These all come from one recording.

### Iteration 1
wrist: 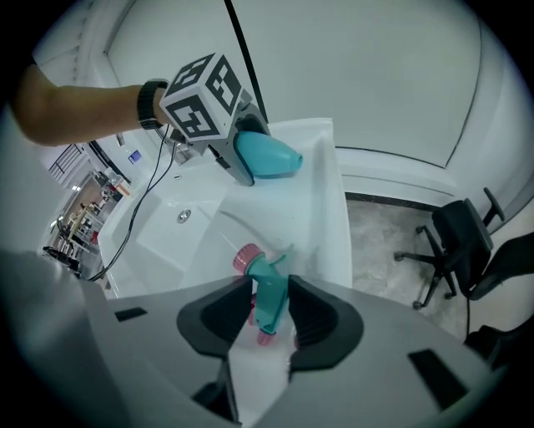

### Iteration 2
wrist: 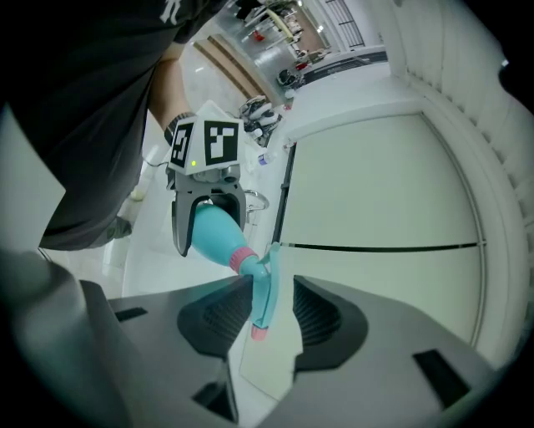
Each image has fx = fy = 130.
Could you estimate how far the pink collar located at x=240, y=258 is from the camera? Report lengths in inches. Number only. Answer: 5.6
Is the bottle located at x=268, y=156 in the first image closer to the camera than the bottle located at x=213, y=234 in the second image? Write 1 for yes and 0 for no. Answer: 0
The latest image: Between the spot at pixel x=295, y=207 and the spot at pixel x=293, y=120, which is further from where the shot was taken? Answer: spot at pixel x=293, y=120
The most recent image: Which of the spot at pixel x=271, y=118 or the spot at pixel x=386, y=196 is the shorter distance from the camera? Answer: spot at pixel x=386, y=196
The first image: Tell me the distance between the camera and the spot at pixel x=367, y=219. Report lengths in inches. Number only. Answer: 31.7
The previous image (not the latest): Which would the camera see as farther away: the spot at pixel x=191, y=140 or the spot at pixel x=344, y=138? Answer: spot at pixel x=344, y=138
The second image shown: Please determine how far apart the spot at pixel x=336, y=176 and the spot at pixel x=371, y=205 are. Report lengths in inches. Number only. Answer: 20.7
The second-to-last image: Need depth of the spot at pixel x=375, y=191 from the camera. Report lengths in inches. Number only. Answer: 30.7
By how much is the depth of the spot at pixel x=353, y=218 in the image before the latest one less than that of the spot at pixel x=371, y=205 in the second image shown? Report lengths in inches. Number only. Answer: 5.8
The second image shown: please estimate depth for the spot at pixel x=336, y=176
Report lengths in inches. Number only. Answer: 52.3
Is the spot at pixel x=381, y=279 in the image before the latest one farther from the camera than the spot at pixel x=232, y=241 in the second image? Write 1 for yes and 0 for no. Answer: 1
